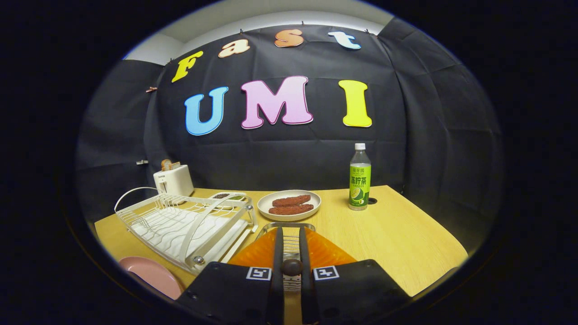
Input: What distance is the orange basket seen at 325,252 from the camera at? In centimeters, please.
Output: Around 9.0 cm
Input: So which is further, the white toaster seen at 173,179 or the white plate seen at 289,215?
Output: The white toaster
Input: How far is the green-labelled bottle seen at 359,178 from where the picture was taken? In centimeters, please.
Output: Around 36.5 cm
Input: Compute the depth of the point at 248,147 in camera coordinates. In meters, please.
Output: Around 0.694 m
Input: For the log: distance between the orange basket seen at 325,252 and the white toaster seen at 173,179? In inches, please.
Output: Around 24.7 in
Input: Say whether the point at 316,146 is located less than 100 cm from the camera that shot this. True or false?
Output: True
